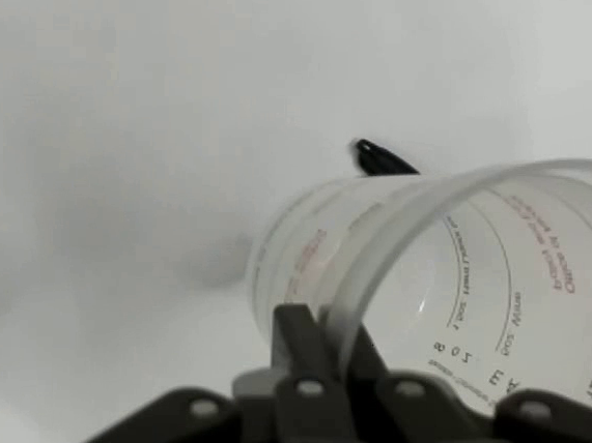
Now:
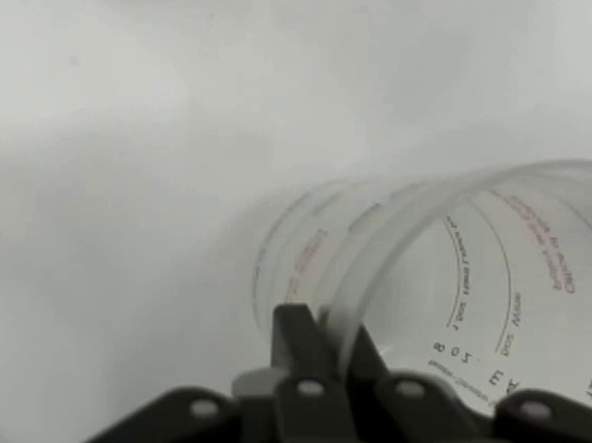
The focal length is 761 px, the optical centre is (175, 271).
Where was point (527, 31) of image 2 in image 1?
[354, 2]
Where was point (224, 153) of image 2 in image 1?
[74, 36]
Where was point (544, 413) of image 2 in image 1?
on the gripper
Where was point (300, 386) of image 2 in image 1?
on the gripper
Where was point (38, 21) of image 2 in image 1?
out of view
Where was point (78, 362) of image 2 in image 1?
out of view
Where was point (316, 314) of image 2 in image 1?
on the gripper
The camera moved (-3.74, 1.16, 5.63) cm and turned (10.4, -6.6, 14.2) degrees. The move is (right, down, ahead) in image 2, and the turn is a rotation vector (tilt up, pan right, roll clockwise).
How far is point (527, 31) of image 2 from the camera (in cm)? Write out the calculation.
Same point in image 1: (354, 2)
Lens distortion: small
Without the rotation = (354, 2) rotated by (-10.4, 6.6, -14.2) degrees = (383, 98)
Parallax in x = 383 - 527 = -144 px
Pixels from centre = 383 - 175 = 208 px
Depth = (focal length * move right - pixels from centre * move ahead) / parallax = (761 * (-3.74) - 208 * 5.63) / (-144) = (-2846.14 - 1171.04) / (-144) = -4017.18 / (-144) = 27.9 cm
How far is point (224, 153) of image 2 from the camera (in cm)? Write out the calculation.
Same point in image 1: (74, 36)
Lens distortion: small
Without the rotation = (74, 36) rotated by (-10.4, 6.6, -14.2) degrees = (128, 201)
Parallax in x = 128 - 224 = -96 px
Pixels from centre = 128 - 175 = -47 px
Depth = (focal length * move right - pixels from centre * move ahead) / parallax = (761 * (-3.74) - (-47) * 5.63) / (-96) = (-2846.14 - (-264.61)) / (-96) = -2581.53 / (-96) = 26.9 cm
